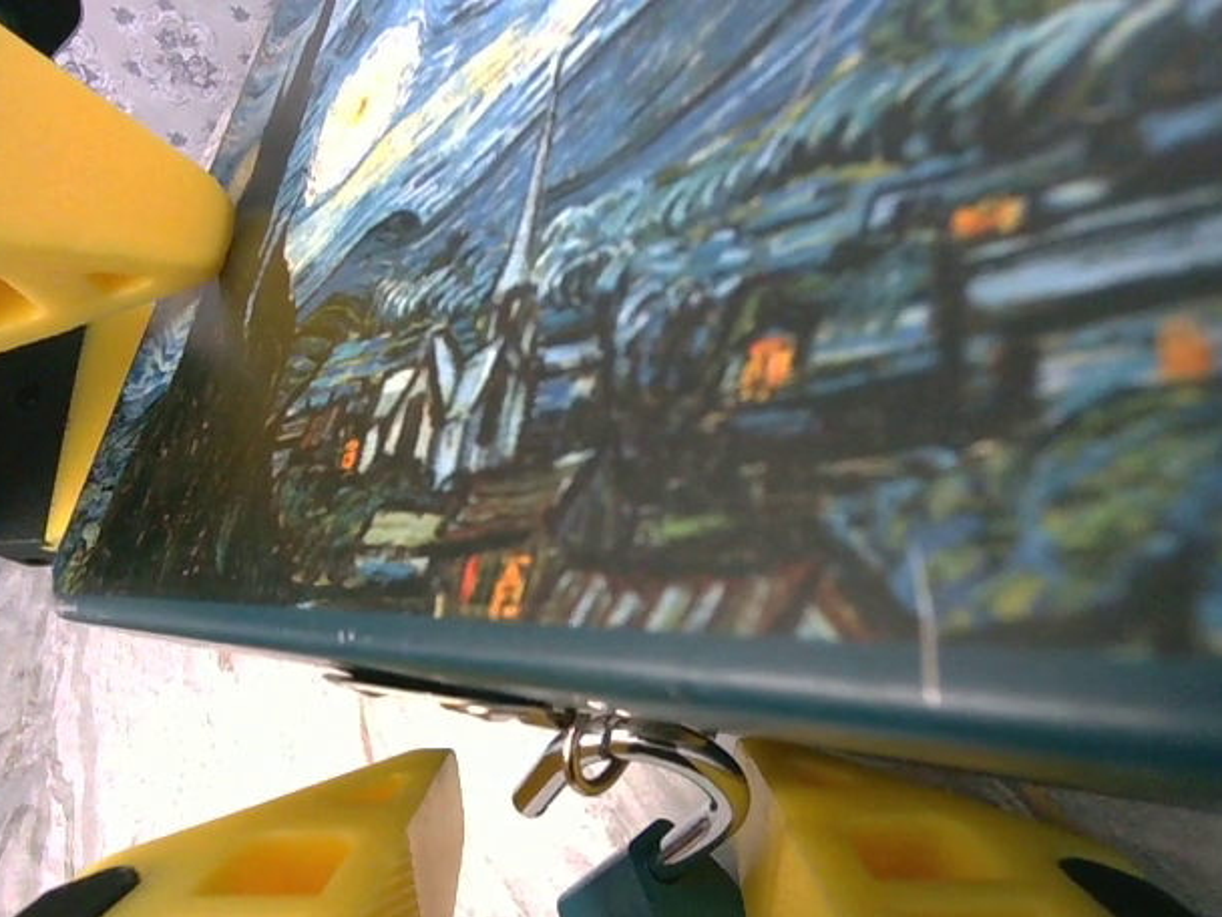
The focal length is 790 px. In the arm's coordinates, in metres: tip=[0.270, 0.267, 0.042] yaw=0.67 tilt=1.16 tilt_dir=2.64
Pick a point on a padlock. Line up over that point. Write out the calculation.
Padlock: pixel (644, 915)
Spot straight below the gripper: (676, 798)
Offset right in the image ~ -0.003 m
Offset up in the image ~ -0.014 m
Image right, in the arm's axes = (cos(yaw), sin(yaw)) = (cos(0.67), sin(0.67)) = (0.784, 0.621)
Image up, in the arm's axes = (-sin(yaw), cos(yaw)) = (-0.621, 0.784)
Move = offset right * image right + offset up * image up = -0.003 * (0.784, 0.621) + (-0.014) * (-0.621, 0.784) = (0.006, -0.013) m
Goal = tip + move = (0.270, 0.267) + (0.006, -0.013) = (0.276, 0.254) m
Length of the move = sqrt(0.006**2 + (-0.013)**2) = 0.014 m
Lined up before moving (within 0.02 m)? 0.014 < 0.02, so yes
